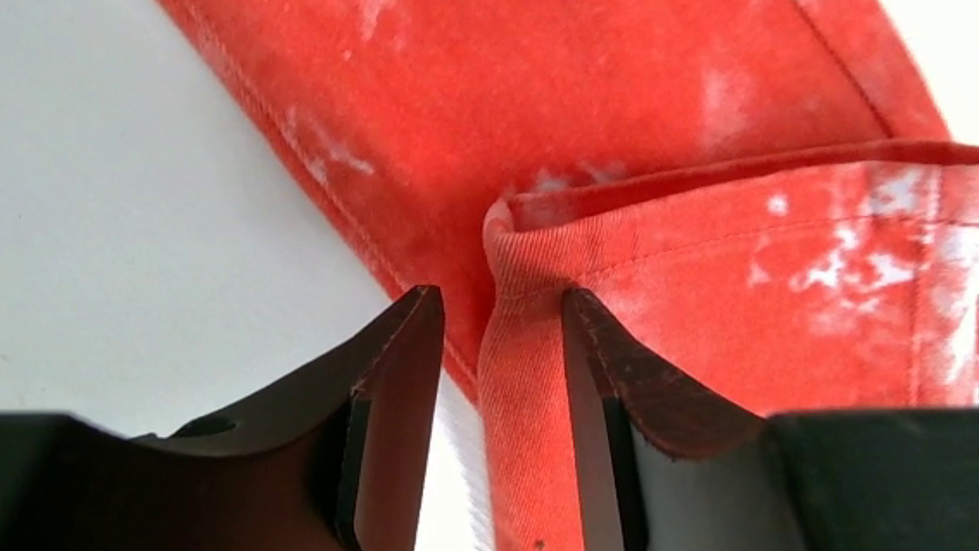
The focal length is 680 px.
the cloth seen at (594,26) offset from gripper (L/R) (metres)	right: 0.023
